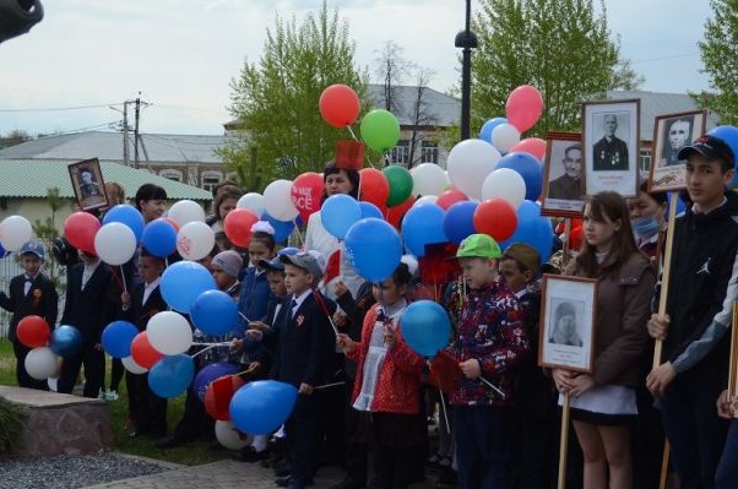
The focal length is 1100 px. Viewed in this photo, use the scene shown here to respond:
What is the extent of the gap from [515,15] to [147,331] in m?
22.1

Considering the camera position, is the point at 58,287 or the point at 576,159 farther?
the point at 58,287

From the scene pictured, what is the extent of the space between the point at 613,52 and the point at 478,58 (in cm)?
363

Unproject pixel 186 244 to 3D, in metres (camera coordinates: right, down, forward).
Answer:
(-1.59, 0.00, 9.61)

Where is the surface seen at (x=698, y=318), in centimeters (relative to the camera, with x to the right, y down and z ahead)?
(174, 39, 577)

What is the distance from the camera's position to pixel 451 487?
8.08 metres

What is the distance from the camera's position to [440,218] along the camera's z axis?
797cm

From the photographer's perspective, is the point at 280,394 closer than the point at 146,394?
Yes

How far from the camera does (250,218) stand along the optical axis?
385 inches

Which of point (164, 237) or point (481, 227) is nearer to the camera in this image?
point (481, 227)

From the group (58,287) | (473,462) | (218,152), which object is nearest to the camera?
(473,462)

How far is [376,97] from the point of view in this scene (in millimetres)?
56160

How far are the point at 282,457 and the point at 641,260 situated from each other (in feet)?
12.4

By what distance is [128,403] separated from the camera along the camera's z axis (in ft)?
37.8

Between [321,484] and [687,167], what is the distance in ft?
12.8

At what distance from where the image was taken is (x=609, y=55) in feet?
95.7

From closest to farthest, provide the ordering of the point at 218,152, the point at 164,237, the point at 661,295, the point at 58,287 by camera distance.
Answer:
the point at 661,295 → the point at 164,237 → the point at 58,287 → the point at 218,152

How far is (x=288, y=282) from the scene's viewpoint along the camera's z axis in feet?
26.7

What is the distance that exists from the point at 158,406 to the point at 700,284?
5956 millimetres

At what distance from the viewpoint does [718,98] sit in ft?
84.9

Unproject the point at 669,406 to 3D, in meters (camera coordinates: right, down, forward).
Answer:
(1.61, 0.87, 5.85)

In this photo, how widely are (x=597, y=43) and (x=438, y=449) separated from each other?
21.7m

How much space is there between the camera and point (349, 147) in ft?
29.4
